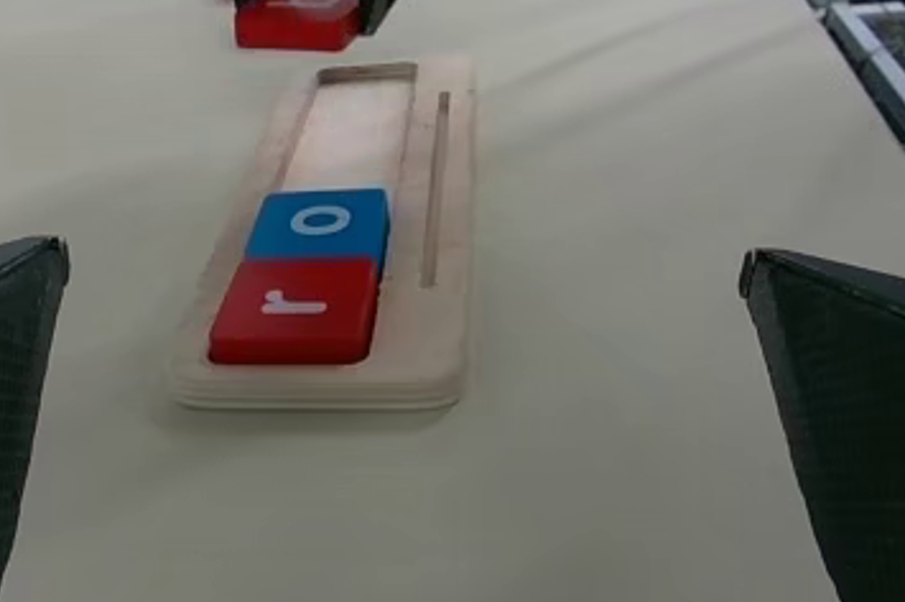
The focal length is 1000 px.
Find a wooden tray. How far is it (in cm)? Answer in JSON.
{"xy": [391, 123], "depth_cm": 29.1}
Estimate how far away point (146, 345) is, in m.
0.221
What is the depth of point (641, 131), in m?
0.281
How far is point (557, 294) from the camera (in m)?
0.219
